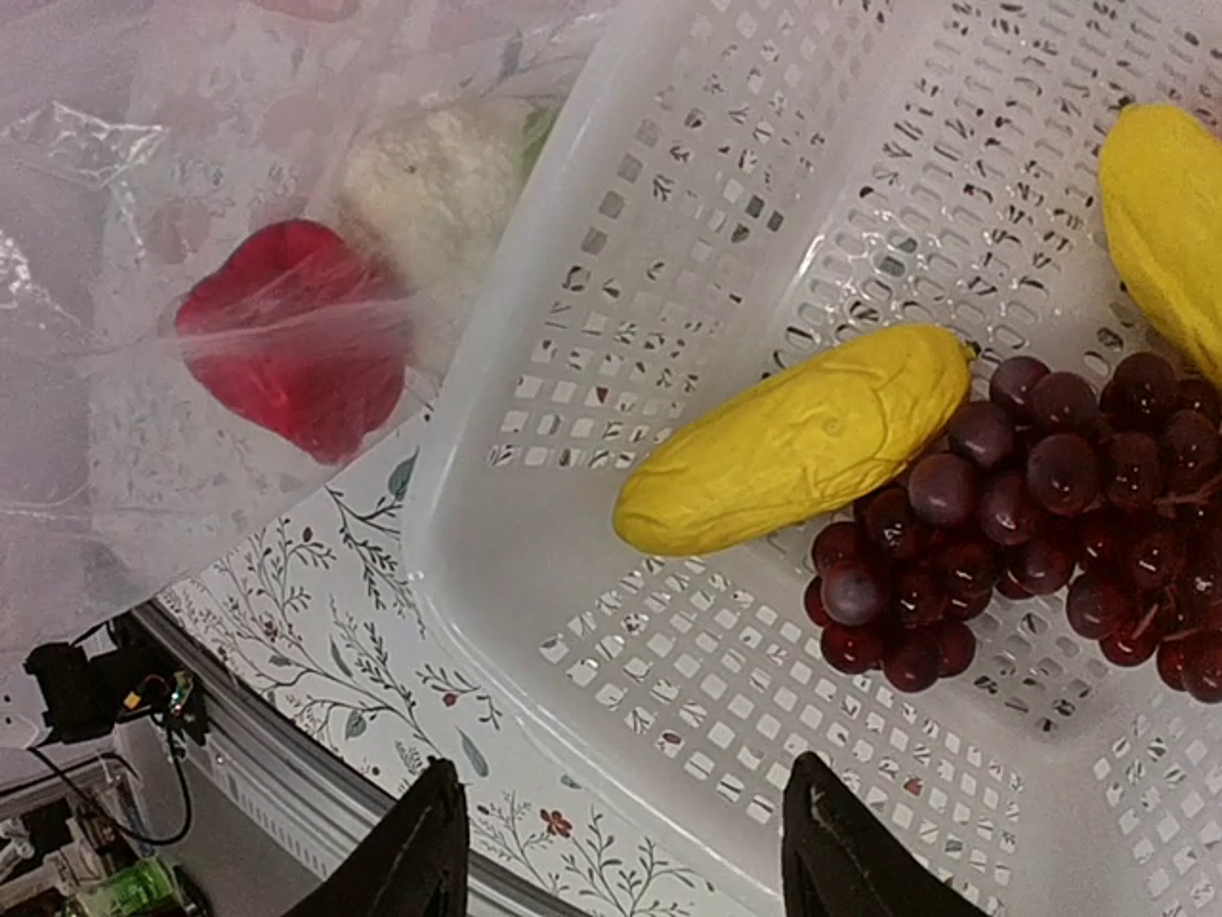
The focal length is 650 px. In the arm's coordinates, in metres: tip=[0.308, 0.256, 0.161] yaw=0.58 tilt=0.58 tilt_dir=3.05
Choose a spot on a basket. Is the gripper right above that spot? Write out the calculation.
Basket: pixel (632, 249)
Where the gripper would land: (808, 562)
Error right in the picture ≈ -0.032 m
Error up in the picture ≈ 0.099 m
Picture right, in the arm's axes = (cos(yaw), sin(yaw)) = (cos(0.58), sin(0.58)) = (0.836, 0.548)
Picture up, in the arm's axes = (-sin(yaw), cos(yaw)) = (-0.548, 0.836)
Move = error right · picture right + error up · picture up = -0.032 · (0.836, 0.548) + 0.099 · (-0.548, 0.836) = (-0.081, 0.065) m
Target = tip + move = (0.308, 0.256) + (-0.081, 0.065) = (0.227, 0.321) m
Length of the move = √((-0.081)² + 0.065²) = 0.104 m
Lined up (within 0.02 m)? 0.104 ≥ 0.02, so no
